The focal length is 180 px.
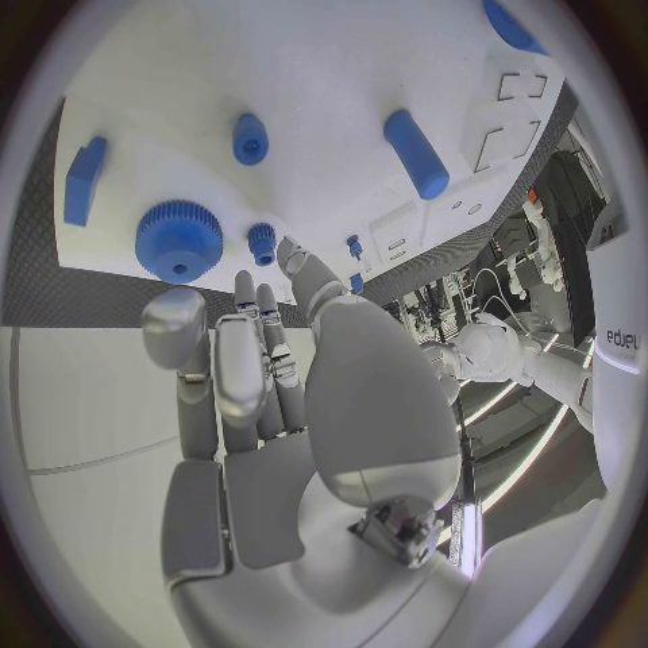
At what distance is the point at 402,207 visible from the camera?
0.523 feet

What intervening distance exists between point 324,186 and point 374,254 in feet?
0.52

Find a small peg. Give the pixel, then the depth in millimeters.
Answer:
[262, 242], 125 millimeters

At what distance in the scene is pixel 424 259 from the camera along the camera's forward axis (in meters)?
0.35

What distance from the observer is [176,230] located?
8.1 cm

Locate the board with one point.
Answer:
[338, 81]

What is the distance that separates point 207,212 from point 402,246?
0.24m

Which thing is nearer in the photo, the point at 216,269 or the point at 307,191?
the point at 307,191

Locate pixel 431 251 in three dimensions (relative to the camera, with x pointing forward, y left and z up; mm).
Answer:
(319, -229, 118)

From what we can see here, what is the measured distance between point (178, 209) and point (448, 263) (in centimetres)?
59.2

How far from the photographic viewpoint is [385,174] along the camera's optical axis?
0.326 ft

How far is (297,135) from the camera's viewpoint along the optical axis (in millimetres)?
66

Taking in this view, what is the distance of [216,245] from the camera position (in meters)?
0.11

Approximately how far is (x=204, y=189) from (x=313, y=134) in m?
0.06

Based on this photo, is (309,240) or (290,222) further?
(309,240)

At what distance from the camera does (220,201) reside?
0.09 m

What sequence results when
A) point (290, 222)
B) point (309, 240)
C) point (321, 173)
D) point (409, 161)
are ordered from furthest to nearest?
point (309, 240) > point (290, 222) > point (321, 173) > point (409, 161)

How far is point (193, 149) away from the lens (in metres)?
0.05

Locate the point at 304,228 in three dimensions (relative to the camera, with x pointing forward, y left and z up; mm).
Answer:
(147, 12, 65)
